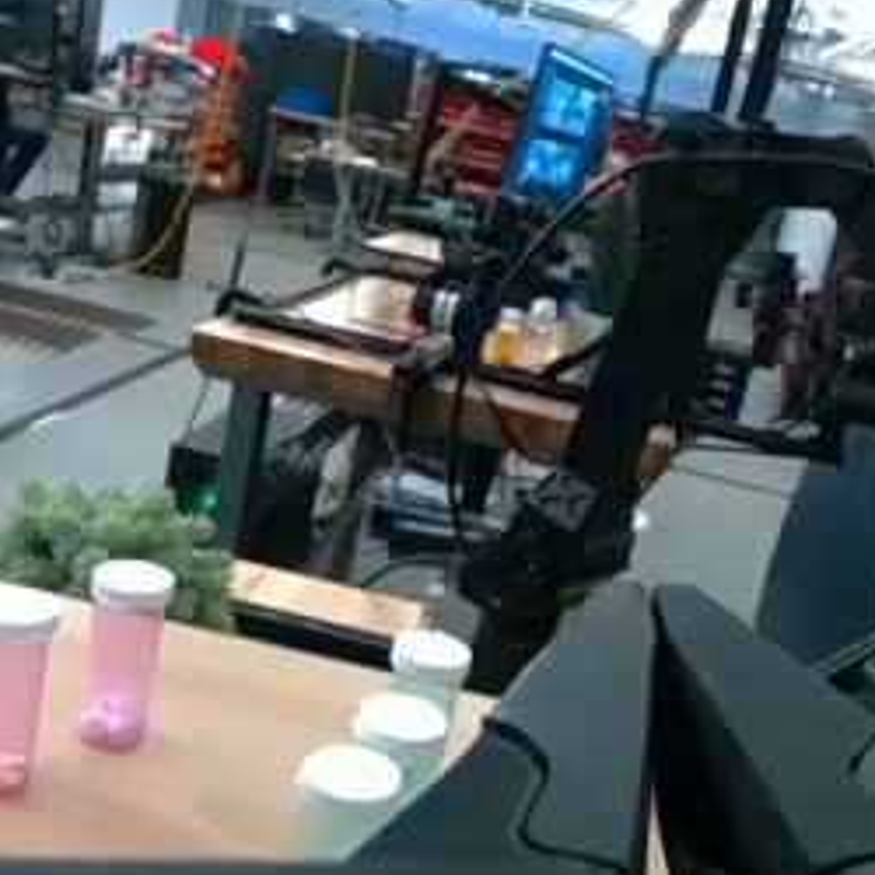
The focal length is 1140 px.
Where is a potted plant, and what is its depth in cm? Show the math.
Position in the image: (71, 526)
Edges: (6, 517), (231, 569)
Size in pixels = √((231 − 6)² + (569 − 517)²) = 231 px
True size ≈ 12.3 cm
Depth = focal length × true size / size in pixels = 1140 × 12.3 / 231 = 60.7 cm
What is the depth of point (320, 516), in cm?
269.4
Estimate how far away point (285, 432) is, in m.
2.041
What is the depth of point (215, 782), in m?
0.380
